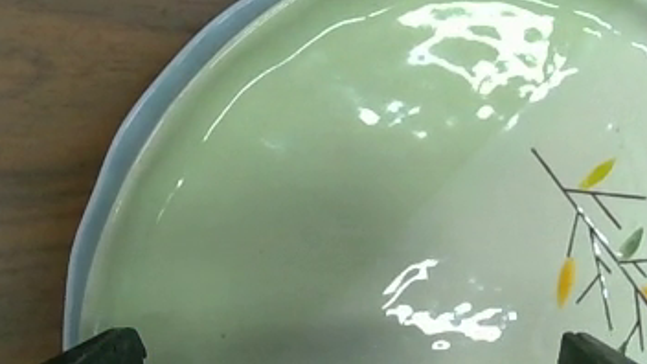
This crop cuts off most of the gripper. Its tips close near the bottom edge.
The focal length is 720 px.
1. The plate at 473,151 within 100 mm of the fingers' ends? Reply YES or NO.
YES
